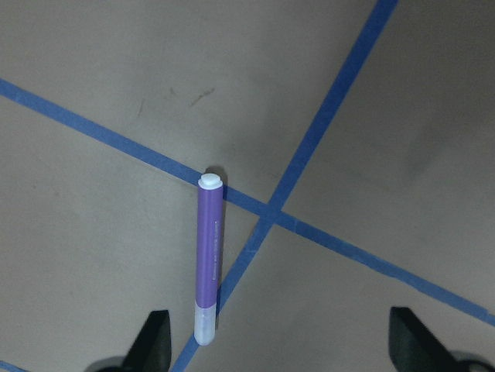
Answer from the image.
Operator: Work out how far left or right the purple pen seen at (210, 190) is from the claw. Give it in centimeters. Round it.
Robot: Left 4 cm.
Operator: How far ahead along the tool axis is the purple pen from the TCP? Give it in centimeters. Round it.
Robot: 7 cm.
Operator: In camera terms, does the TCP go up or down to point at the purple pen?
Robot: Up.
